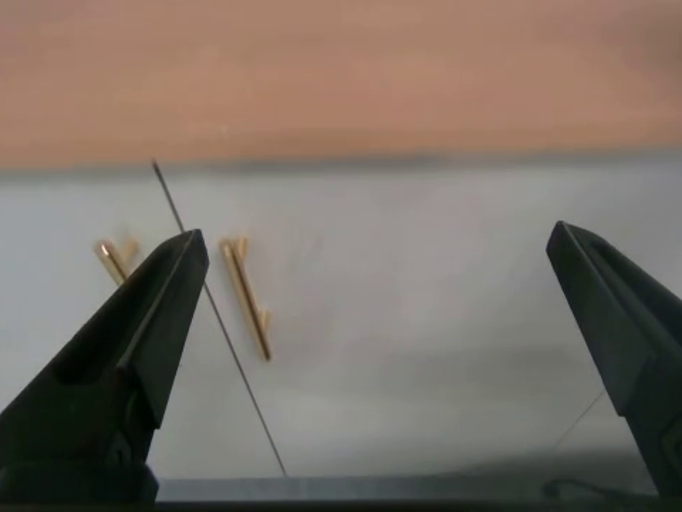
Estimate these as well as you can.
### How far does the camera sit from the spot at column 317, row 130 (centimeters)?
23.6 centimeters

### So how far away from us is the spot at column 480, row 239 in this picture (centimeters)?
31.4 centimeters

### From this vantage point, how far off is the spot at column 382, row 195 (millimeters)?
281 millimeters

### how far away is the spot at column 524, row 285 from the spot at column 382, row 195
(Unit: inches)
6.1 inches

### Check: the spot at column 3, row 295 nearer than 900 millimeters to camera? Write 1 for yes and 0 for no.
1

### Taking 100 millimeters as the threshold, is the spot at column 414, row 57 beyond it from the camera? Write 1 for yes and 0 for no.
1

